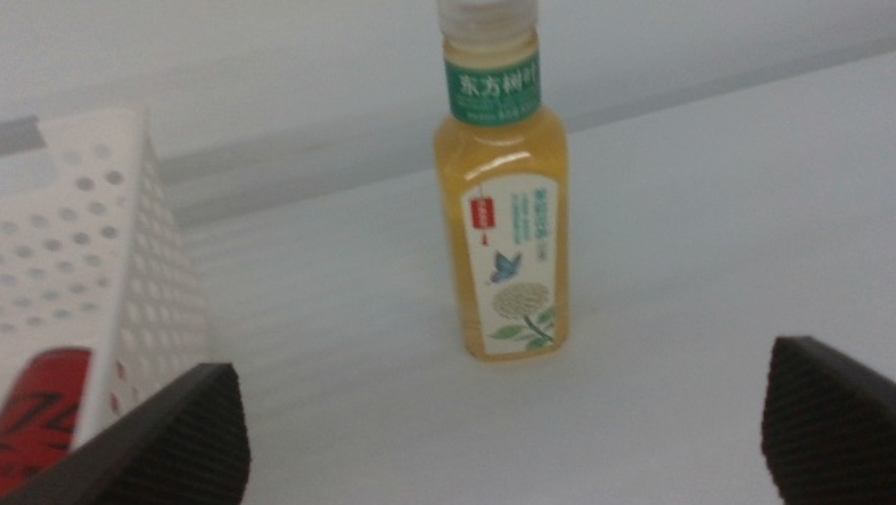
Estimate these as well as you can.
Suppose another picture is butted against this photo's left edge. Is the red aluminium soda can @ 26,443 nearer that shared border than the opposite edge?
yes
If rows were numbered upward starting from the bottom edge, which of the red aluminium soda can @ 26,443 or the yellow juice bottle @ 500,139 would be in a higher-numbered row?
the yellow juice bottle
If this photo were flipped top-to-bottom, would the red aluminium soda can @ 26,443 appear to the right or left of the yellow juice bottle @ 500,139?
left
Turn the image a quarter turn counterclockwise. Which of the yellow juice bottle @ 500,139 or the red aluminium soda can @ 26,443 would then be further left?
the yellow juice bottle
